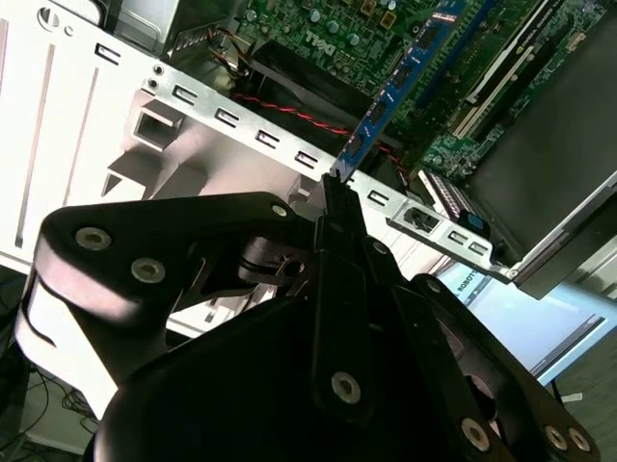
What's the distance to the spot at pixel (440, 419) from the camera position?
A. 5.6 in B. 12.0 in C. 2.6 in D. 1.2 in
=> C
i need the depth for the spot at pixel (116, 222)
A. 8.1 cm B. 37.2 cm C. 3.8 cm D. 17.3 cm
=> A
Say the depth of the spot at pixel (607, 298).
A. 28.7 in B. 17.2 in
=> B
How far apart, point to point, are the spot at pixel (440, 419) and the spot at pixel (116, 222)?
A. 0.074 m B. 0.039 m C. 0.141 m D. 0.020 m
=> A
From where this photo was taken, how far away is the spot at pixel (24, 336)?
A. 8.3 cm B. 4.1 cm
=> A
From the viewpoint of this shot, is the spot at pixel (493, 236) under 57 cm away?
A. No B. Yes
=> B
